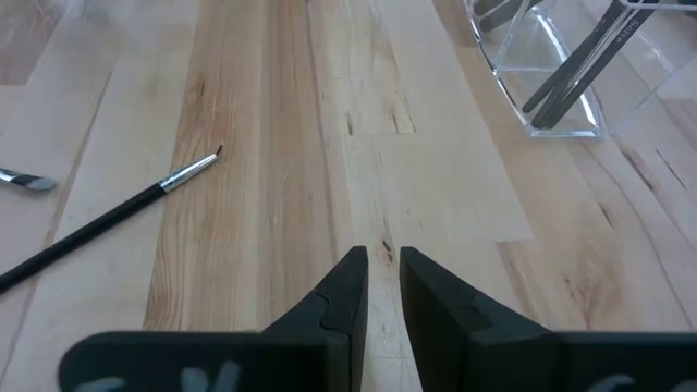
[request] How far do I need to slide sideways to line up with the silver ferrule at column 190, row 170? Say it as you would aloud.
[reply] Left: three inches.
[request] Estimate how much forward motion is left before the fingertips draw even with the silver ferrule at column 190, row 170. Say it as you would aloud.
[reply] Three inches.
